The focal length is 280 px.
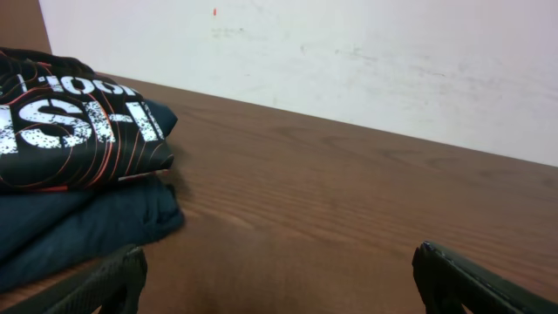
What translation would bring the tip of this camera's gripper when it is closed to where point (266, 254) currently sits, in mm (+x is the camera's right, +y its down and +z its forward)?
(-15, 67, 199)

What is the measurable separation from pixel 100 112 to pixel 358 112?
0.481 meters

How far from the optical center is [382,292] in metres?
0.280

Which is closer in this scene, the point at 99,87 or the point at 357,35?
the point at 99,87

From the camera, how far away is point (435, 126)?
59.4 centimetres

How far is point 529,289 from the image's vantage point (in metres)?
0.317

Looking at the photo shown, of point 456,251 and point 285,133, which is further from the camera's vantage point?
point 285,133

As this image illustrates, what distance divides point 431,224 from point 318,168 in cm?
17.5

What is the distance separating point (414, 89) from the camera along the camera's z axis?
1.842 ft

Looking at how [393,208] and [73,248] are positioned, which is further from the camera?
[393,208]

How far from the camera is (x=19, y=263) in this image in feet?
0.663

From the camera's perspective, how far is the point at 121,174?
233 mm

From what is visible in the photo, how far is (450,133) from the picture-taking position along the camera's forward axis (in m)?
0.599

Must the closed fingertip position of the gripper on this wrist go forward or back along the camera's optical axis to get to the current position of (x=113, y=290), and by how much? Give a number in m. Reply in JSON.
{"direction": "back", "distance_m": 0.017}

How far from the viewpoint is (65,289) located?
2.50 inches

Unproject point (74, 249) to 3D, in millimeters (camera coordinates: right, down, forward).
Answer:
(-165, 74, 224)

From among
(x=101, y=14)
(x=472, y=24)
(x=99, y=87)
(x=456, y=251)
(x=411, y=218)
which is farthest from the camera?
(x=101, y=14)

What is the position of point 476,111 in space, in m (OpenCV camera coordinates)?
(0.395, -0.094, 0.569)

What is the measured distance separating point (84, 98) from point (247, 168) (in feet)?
0.727

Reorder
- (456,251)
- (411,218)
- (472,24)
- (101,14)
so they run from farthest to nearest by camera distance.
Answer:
(101,14) > (472,24) > (411,218) > (456,251)

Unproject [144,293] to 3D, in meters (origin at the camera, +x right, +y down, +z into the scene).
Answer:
(-0.116, 0.115, 0.238)

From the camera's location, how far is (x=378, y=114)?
59.5cm

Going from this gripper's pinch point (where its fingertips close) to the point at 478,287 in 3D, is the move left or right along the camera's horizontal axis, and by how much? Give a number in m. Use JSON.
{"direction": "right", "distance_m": 0.048}

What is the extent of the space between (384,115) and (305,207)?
1.084 feet

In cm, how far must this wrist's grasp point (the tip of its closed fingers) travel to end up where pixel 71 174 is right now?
18.9

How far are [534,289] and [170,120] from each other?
0.454 m

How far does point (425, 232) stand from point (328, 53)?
361 millimetres
